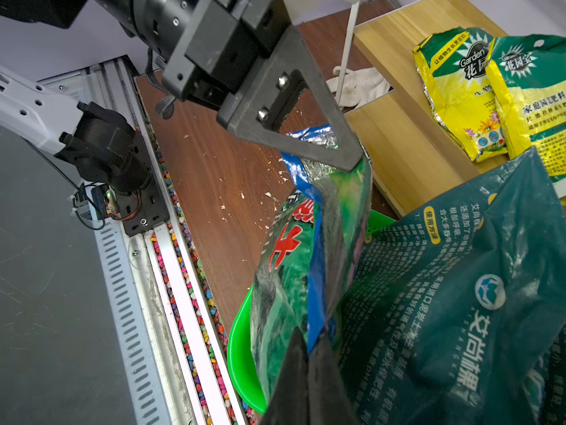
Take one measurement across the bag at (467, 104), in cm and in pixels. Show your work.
Physical size ≈ 13.4 cm
Edge pixels: (449, 30), (481, 160)
Size in pixels = √((481 − 449)² + (160 − 30)²) = 134 px
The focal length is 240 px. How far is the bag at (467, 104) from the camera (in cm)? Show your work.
Distance from the camera = focal length × physical size ÷ size in pixels = 240 × 13.4 ÷ 134 = 24.0 cm
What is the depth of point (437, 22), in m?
0.340
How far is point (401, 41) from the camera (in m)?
0.321
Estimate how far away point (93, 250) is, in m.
0.401
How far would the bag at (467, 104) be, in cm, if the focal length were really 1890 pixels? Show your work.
Distance from the camera = focal length × physical size ÷ size in pixels = 1890 × 13.4 ÷ 134 = 189.0 cm
